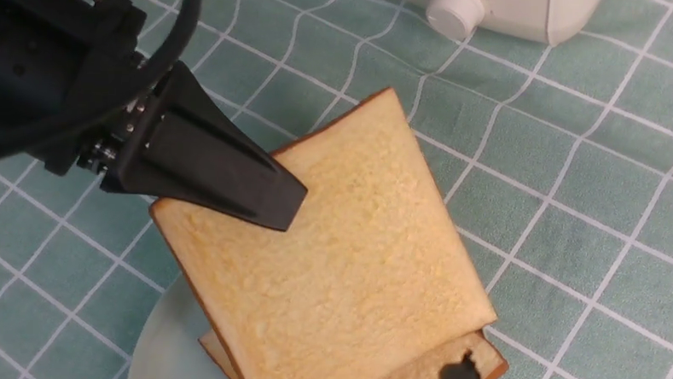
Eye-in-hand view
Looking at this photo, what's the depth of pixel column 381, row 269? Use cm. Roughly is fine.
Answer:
34 centimetres
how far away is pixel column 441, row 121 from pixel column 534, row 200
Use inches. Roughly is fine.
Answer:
3 inches
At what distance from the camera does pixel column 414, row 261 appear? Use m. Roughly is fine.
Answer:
0.34 metres
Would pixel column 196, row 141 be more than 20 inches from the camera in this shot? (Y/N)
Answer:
N
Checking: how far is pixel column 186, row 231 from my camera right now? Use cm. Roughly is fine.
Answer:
32 centimetres
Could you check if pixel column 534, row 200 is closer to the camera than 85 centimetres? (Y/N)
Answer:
Y
